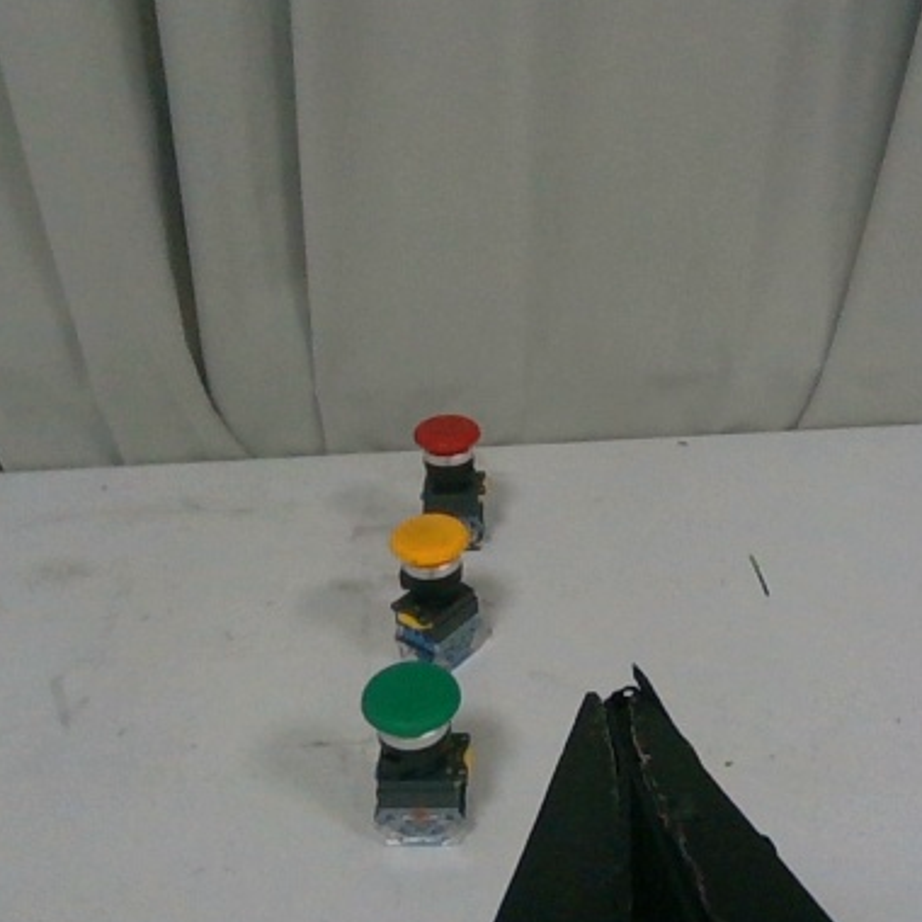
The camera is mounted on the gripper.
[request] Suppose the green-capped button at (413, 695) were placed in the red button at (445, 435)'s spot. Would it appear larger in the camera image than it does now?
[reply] no
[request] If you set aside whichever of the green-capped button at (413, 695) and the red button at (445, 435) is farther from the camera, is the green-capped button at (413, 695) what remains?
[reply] yes
